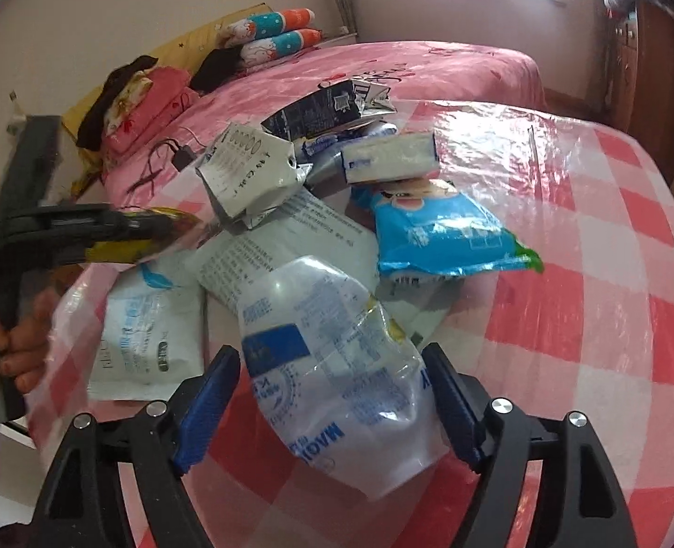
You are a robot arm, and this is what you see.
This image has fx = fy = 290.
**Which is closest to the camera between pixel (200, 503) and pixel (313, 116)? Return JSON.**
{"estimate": "pixel (200, 503)"}

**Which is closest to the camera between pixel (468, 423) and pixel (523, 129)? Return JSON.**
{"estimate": "pixel (468, 423)"}

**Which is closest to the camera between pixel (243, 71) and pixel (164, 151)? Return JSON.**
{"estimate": "pixel (164, 151)"}

